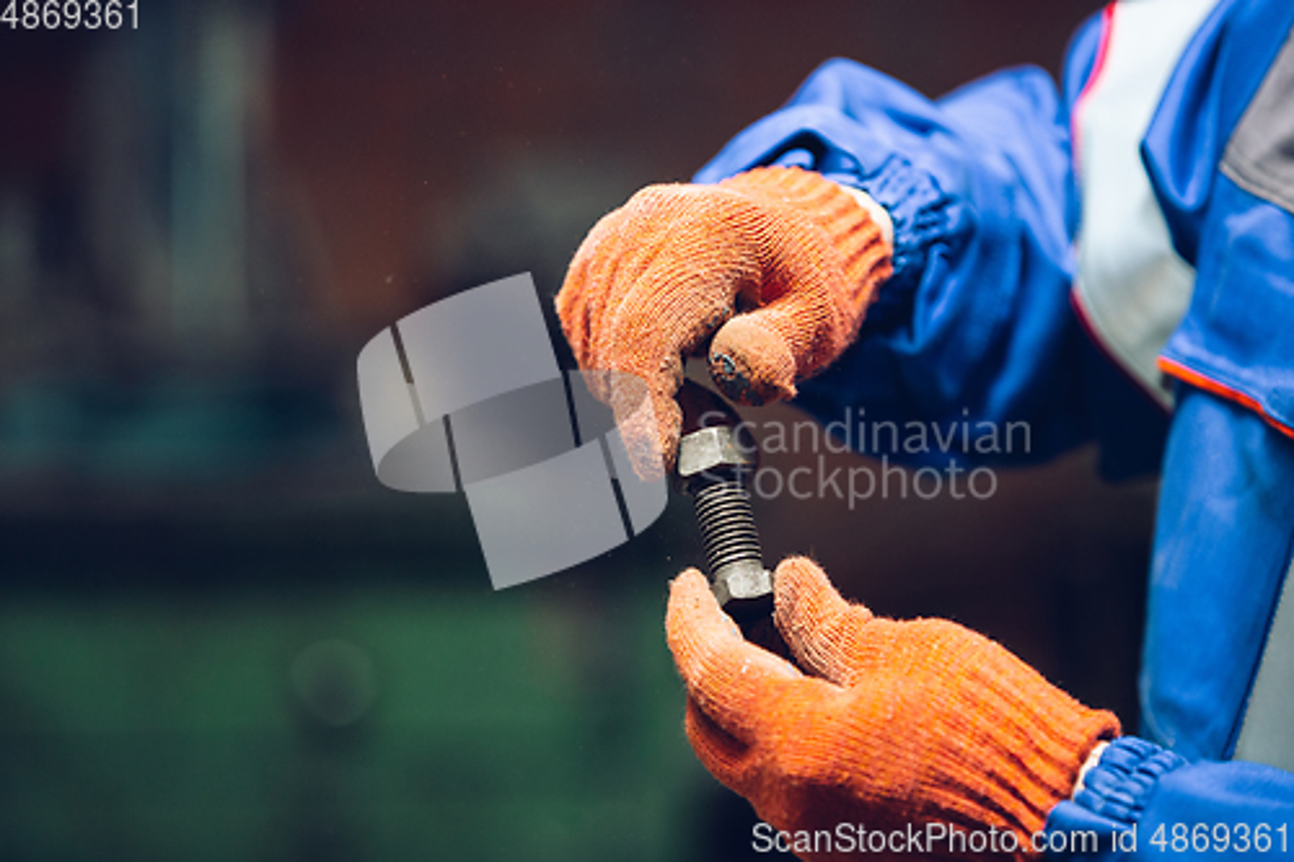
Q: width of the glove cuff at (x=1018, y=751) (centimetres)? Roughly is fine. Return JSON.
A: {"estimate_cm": 7}
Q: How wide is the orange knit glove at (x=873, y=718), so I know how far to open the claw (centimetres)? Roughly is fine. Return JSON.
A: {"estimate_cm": 10}
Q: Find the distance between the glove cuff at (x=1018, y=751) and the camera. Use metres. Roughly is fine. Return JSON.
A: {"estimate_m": 0.59}
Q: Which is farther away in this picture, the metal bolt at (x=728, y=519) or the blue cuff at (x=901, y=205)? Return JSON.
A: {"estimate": "blue cuff"}
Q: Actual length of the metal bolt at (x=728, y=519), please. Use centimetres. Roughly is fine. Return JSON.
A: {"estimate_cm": 9}
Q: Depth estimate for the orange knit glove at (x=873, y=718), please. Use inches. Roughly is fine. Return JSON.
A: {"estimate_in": 23}
